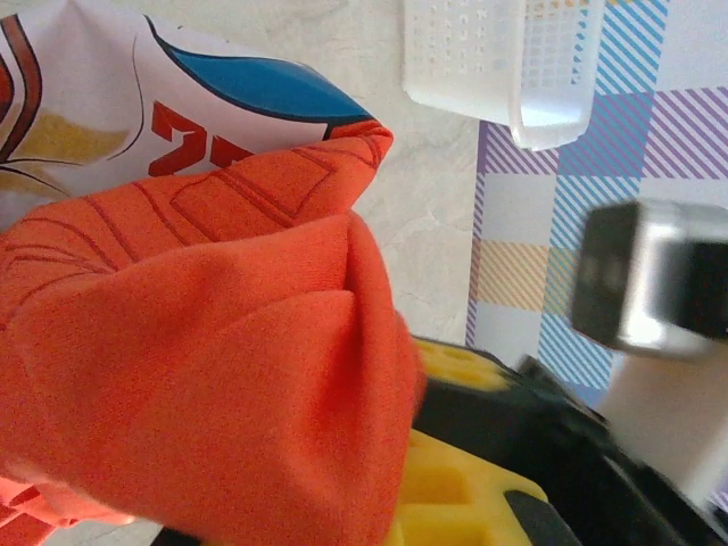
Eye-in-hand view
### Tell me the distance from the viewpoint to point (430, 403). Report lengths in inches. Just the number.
4.1

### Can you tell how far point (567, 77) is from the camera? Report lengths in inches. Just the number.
18.3

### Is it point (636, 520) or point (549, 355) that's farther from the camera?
point (549, 355)

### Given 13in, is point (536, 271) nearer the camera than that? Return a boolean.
false

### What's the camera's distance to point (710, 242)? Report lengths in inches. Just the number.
4.0

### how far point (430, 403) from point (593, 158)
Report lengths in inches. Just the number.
19.7

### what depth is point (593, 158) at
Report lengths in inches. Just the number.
19.8

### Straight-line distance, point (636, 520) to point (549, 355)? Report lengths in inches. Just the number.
21.1

